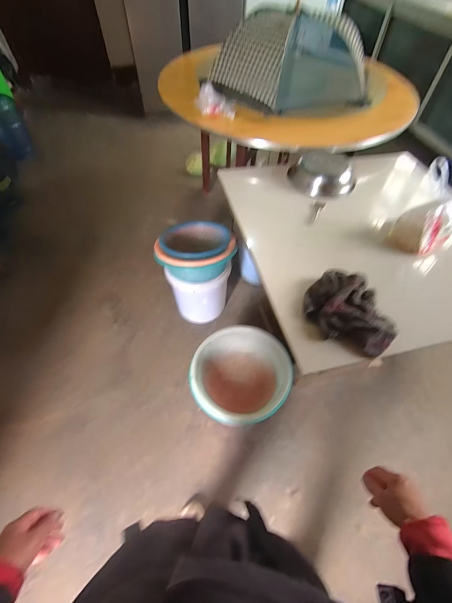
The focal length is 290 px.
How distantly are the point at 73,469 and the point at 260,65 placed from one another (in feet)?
5.55

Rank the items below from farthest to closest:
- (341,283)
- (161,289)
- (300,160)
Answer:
1. (161,289)
2. (300,160)
3. (341,283)

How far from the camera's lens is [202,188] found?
80.39 inches

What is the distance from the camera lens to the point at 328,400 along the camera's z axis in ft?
4.13

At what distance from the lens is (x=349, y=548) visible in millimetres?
947

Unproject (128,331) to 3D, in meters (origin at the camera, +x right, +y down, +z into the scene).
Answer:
(-0.495, 0.154, 1.462)

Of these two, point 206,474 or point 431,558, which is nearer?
point 431,558

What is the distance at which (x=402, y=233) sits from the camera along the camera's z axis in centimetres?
80.8

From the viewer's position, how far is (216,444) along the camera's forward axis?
1144 millimetres

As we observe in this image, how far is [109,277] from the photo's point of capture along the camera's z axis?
1613mm

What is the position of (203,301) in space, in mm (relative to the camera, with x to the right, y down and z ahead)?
(-101, -1, 1300)

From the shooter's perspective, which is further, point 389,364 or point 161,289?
point 161,289

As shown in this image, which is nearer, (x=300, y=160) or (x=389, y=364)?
(x=300, y=160)

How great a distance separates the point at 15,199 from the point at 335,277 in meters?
2.05

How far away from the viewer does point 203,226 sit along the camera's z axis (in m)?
1.30

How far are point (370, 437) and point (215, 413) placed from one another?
748 mm

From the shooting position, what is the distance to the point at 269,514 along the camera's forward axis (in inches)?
39.27

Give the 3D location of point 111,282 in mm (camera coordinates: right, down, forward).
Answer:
(-636, -105, 1593)

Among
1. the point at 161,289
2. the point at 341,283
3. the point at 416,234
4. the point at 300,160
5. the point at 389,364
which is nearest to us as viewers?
the point at 341,283

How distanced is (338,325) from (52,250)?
1.73 meters

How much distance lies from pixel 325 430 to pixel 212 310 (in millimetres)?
719

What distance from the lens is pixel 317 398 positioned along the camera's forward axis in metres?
1.26

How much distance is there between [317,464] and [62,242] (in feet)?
6.05
